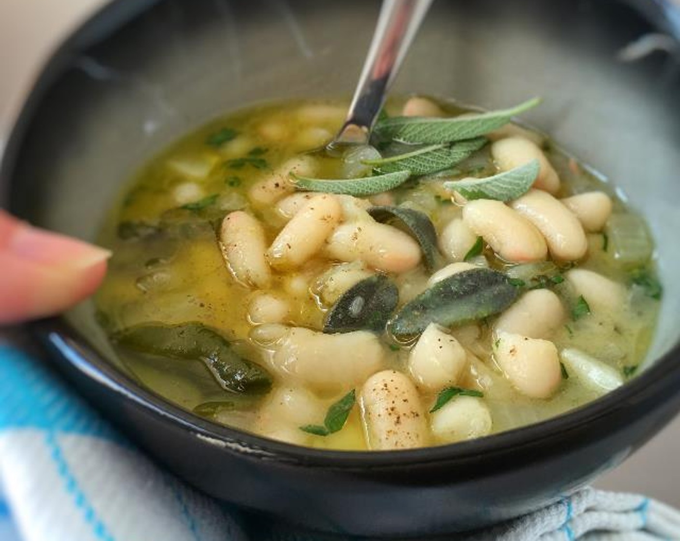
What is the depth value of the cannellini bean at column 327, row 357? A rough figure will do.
roughly 11 inches
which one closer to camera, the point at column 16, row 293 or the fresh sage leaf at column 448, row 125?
the point at column 16, row 293
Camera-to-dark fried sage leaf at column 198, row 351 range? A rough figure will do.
roughly 11 inches
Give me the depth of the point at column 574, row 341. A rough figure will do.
roughly 11 inches
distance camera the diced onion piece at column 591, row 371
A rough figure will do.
roughly 11 inches
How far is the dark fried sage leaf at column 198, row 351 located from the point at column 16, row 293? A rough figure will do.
roughly 2 inches
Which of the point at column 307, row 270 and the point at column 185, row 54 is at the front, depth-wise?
the point at column 307, row 270
